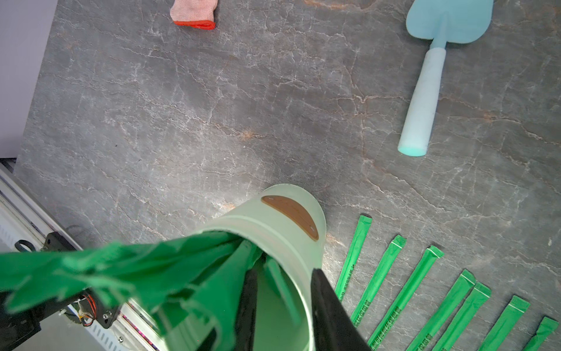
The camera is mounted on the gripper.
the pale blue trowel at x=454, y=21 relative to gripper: 6.8 inches to the right, 4.9 inches up, 7.0 inches forward
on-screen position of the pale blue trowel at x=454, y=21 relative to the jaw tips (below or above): above
